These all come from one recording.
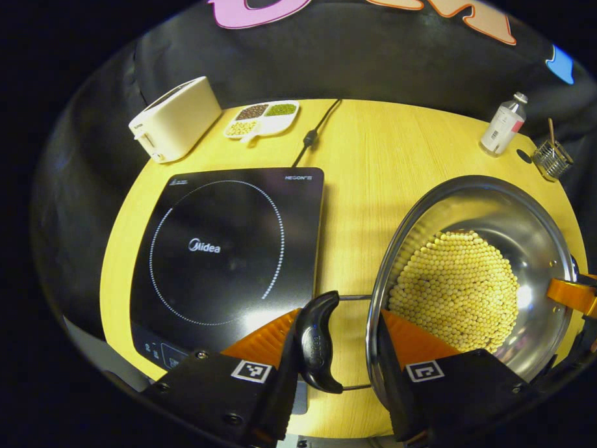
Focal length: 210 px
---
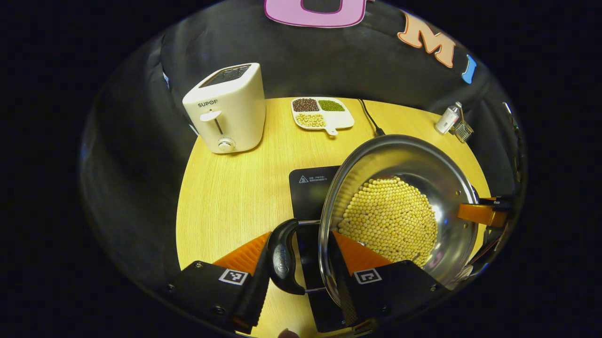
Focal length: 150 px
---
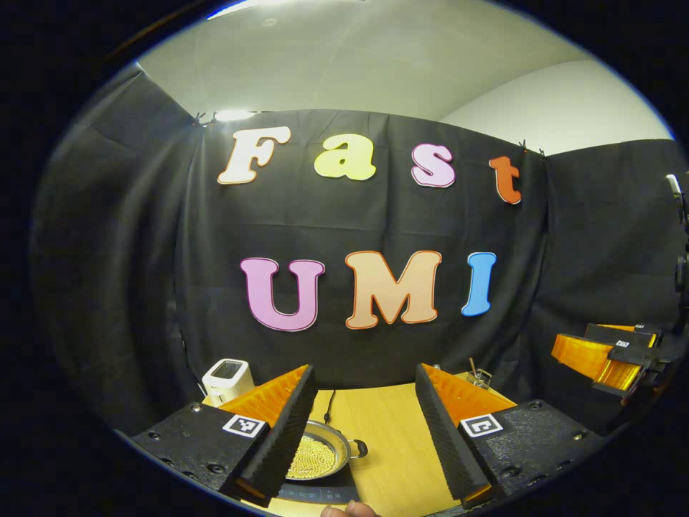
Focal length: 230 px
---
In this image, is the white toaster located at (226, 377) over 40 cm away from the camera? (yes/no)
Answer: Yes
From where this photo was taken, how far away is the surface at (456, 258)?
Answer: About 76.5 cm
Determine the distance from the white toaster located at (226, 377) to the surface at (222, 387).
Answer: About 6.4 cm
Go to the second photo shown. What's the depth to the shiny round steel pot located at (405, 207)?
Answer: About 18.2 cm
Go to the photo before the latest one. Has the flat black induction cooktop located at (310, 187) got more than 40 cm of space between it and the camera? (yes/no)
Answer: No
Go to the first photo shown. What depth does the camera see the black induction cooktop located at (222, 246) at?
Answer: About 21.9 cm
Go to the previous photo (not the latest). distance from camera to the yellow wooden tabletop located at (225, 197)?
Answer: About 24.7 cm
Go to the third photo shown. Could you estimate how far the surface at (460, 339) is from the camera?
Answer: About 80.9 cm
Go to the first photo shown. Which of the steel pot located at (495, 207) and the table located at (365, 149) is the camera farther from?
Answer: The table
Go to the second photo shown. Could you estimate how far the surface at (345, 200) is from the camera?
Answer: About 17.8 cm
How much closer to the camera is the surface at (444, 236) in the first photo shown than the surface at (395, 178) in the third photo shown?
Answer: 56.8 cm
